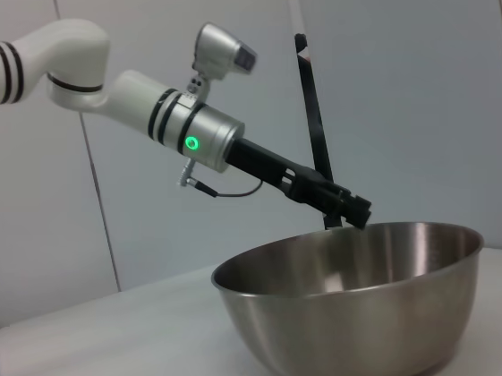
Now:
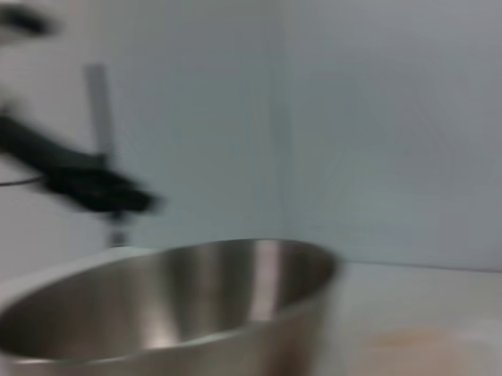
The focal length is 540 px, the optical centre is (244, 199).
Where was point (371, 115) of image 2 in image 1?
out of view
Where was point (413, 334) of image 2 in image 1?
out of view
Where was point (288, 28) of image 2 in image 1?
out of view
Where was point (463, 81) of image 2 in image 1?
out of view
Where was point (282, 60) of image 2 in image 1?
out of view
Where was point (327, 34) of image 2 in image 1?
out of view
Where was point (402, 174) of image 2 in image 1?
out of view
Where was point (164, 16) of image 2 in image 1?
[368, 2]
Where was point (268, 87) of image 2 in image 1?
[487, 67]
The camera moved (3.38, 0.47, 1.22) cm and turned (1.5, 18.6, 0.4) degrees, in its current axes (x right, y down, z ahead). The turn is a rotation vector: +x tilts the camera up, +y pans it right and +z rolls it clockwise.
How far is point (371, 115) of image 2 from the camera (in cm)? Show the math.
Same point in image 1: out of view, so can't triangulate
Depth by eye ≈ 62.1 cm
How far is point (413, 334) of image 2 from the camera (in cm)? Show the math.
Same point in image 1: out of view, so can't triangulate
Depth by eye ≈ 45.3 cm
